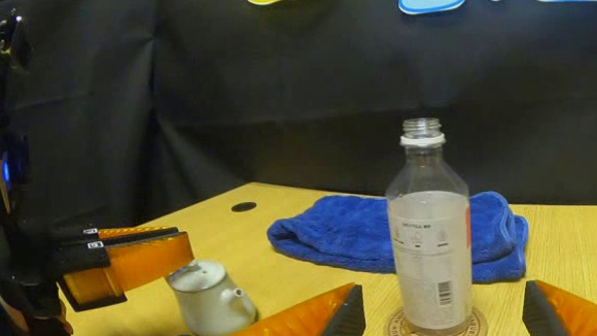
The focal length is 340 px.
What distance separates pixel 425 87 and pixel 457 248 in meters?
0.398

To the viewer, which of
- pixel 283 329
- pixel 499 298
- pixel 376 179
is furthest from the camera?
pixel 376 179

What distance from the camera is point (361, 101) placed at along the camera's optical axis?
616 mm

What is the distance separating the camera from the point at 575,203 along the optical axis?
389mm

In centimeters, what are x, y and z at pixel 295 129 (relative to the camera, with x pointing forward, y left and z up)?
(75.6, 0.8, 9.8)

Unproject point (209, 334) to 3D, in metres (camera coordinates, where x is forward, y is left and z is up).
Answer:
(0.272, 0.106, -0.172)

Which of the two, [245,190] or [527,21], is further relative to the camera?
[245,190]

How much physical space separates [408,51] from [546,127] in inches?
11.17

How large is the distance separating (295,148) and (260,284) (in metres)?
0.432

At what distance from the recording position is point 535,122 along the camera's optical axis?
40.5 centimetres

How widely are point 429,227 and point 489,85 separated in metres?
0.371

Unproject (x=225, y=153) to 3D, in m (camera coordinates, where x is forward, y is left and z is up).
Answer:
(0.958, 0.219, 0.045)

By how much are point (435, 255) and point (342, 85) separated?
49.7 cm

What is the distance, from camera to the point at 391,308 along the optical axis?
0.970 ft

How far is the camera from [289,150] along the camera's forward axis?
0.790m

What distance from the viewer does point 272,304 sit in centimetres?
35.2

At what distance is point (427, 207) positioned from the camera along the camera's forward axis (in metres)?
0.206

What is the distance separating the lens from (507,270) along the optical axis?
0.914 ft

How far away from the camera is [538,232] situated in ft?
1.168

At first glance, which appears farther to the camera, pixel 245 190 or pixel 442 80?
pixel 245 190

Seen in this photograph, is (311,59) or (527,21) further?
(311,59)

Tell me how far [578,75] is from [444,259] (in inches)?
15.82

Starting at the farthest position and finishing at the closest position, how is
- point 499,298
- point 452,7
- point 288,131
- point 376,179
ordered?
point 288,131, point 376,179, point 452,7, point 499,298
